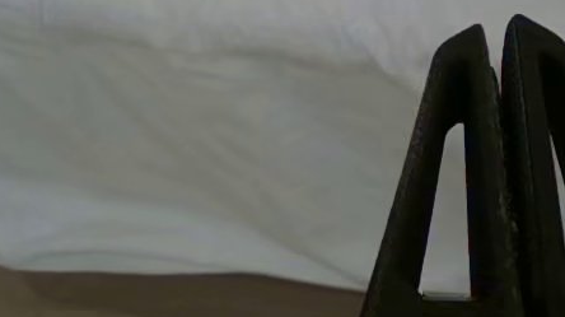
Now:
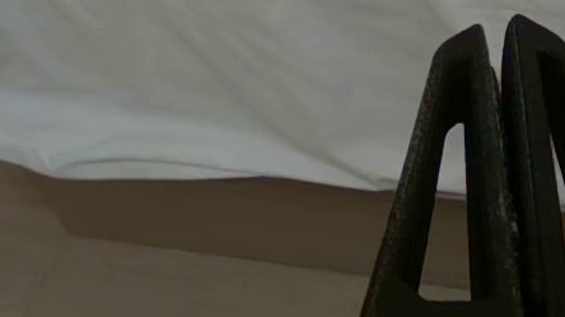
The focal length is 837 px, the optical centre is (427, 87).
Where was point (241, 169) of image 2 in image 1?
[215, 266]
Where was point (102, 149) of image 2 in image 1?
[65, 240]
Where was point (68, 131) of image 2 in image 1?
[27, 220]
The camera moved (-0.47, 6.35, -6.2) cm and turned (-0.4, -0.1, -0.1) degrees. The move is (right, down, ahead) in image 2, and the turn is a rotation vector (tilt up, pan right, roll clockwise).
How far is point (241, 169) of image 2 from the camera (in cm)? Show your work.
Match in image 1: (215, 266)
Lens distortion: small
Corrected for the turn = (215, 266) rotated by (0.4, 0.1, 0.1) degrees = (217, 259)
Parallax in y = 259 - 169 = 90 px
Pixels from centre = 259 - 87 = 172 px
Depth = (focal length × move down - pixels from centre × move ahead) / parallax = (837 × 6.35 - 172 × (-6.2)) / 90 = (5314.95 - (-1066.4)) / 90 = 6381.35 / 90 = 70.9 cm
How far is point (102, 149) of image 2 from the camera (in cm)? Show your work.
Match in image 1: (65, 240)
Lens distortion: small
Corrected for the turn = (65, 240) rotated by (0.4, 0.1, 0.1) degrees = (67, 233)
Parallax in y = 233 - 149 = 84 px
Pixels from centre = 233 - 87 = 146 px
Depth = (focal length × move down - pixels from centre × move ahead) / parallax = (837 × 6.35 - 146 × (-6.2)) / 84 = (5314.95 - (-905.2)) / 84 = 6220.15 / 84 = 74.0 cm
